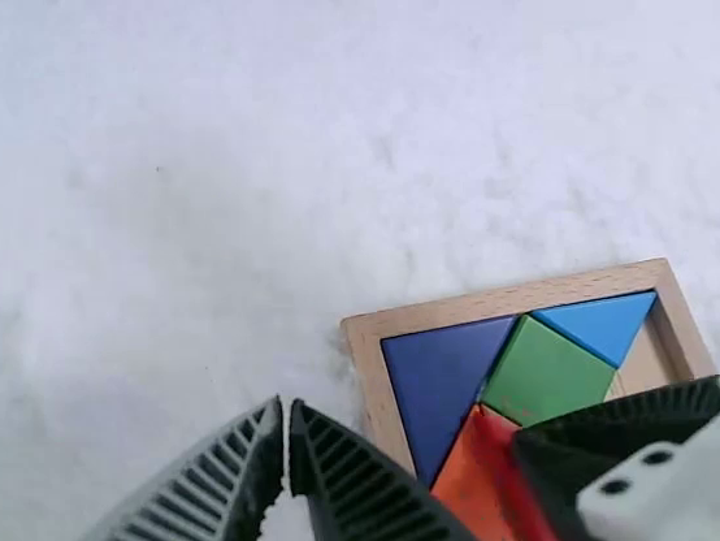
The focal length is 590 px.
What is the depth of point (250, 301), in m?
0.192
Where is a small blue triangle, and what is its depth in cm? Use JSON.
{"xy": [604, 325], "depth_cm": 19.5}
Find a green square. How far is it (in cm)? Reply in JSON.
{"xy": [546, 377], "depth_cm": 18.6}
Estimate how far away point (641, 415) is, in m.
0.144
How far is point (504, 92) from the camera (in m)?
0.234
